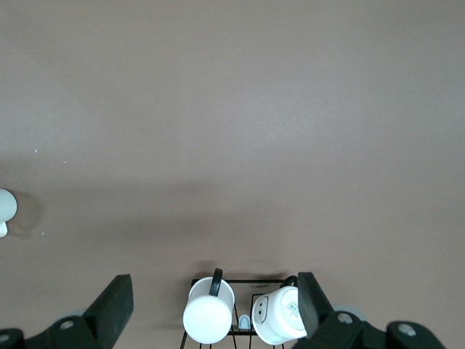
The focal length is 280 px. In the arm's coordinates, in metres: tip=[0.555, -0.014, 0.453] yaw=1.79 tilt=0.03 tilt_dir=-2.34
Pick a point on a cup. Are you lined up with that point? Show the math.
Cup: at (207, 318)
Where the gripper would land: (231, 184)
Offset right in the image ≈ -0.041 m
Offset up in the image ≈ -0.216 m
Image right, in the arm's axes = (cos(yaw), sin(yaw)) = (cos(1.79), sin(1.79)) = (-0.217, 0.976)
Image up, in the arm's axes = (-sin(yaw), cos(yaw)) = (-0.976, -0.217)
Move = offset right · image right + offset up · image up = -0.041 · (-0.217, 0.976) + (-0.216) · (-0.976, -0.217) = (0.220, 0.007) m
Target = tip + move = (0.555, -0.014) + (0.220, 0.007) = (0.775, -0.007) m
Length of the move = √(0.220² + 0.007²) = 0.220 m
Lined up (within 0.02 m)? 0.220 ≥ 0.02, so no
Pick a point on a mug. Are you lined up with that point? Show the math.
Mug: at (277, 320)
Where the gripper would land: (231, 184)
Offset right in the image ≈ 0.081 m
Offset up in the image ≈ -0.218 m
Image right, in the arm's axes = (cos(yaw), sin(yaw)) = (cos(1.79), sin(1.79)) = (-0.217, 0.976)
Image up, in the arm's axes = (-sin(yaw), cos(yaw)) = (-0.976, -0.217)
Move = offset right · image right + offset up · image up = 0.081 · (-0.217, 0.976) + (-0.218) · (-0.976, -0.217) = (0.195, 0.126) m
Target = tip + move = (0.555, -0.014) + (0.195, 0.126) = (0.750, 0.112) m
Length of the move = √(0.195² + 0.126²) = 0.232 m
Lined up (within 0.02 m)? 0.232 ≥ 0.02, so no
